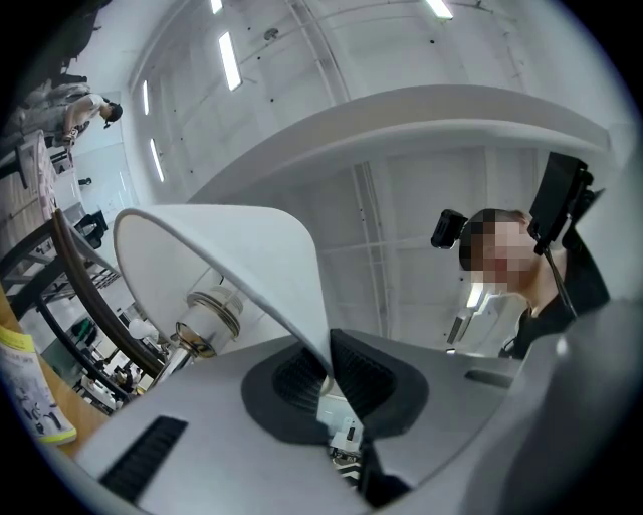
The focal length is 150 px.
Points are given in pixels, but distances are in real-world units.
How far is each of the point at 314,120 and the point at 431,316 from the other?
3752 millimetres

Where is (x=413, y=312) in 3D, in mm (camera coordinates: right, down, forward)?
(1899, 1164, 2828)

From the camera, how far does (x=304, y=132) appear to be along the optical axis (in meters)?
0.788

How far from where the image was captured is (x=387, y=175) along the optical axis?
1798 mm

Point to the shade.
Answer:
[231, 258]

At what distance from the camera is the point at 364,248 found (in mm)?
2493

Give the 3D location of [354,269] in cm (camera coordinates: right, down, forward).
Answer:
(58.0, 22.4, 281.3)

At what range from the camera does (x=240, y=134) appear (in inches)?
86.79

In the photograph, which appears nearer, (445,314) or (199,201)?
(199,201)

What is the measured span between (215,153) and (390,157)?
3490 mm

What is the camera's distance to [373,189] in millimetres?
1921

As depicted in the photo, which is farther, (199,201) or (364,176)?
(364,176)

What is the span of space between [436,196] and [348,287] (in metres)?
2.268

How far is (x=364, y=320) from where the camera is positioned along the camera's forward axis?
3.495 metres

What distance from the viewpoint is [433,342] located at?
3107 millimetres

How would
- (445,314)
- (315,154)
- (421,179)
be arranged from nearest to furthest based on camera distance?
1. (315,154)
2. (421,179)
3. (445,314)

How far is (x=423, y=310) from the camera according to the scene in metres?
2.735

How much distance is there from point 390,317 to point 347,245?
6.069 feet

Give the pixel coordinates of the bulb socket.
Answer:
(207, 318)
